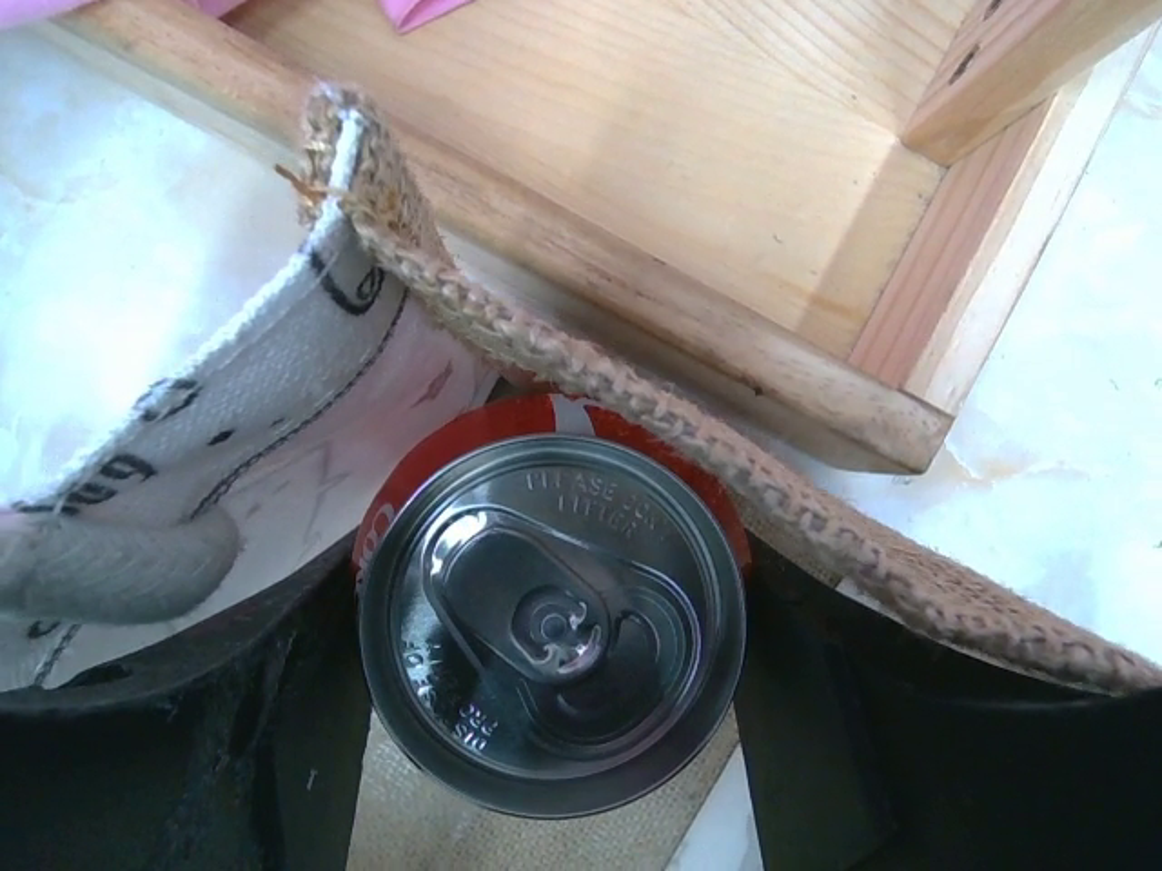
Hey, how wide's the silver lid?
I'd estimate 5.5cm.
